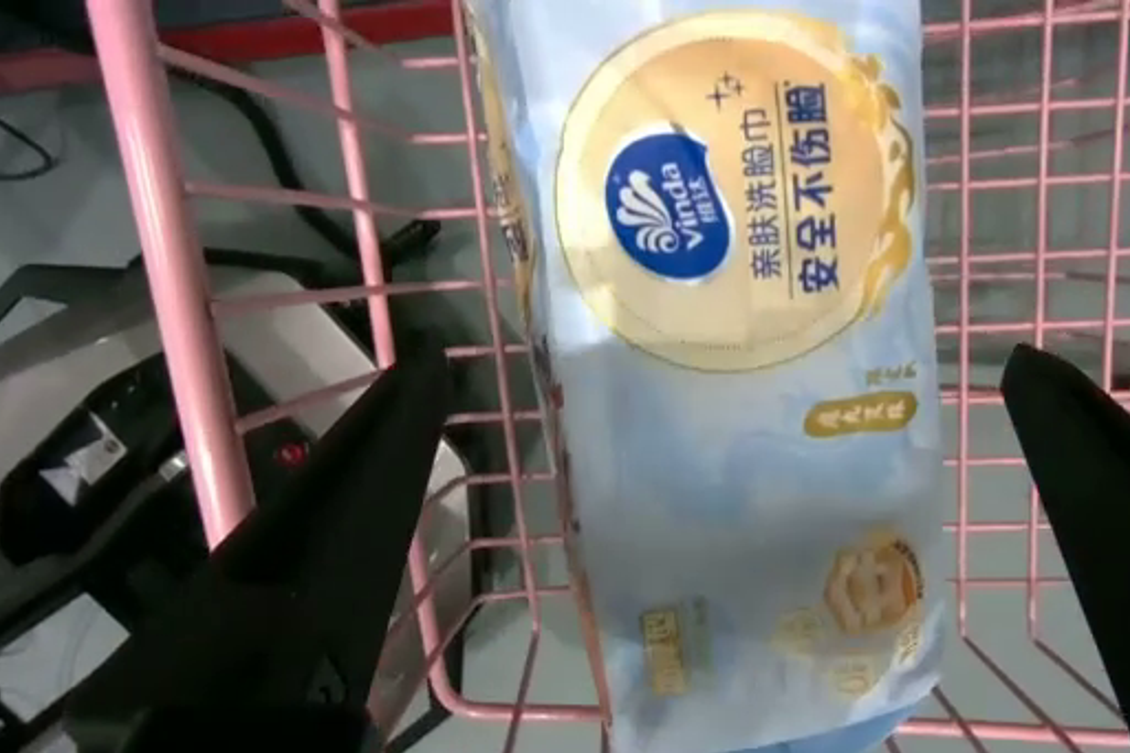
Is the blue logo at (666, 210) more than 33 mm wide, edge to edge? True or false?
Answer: false
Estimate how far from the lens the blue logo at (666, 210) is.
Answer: 0.127 m
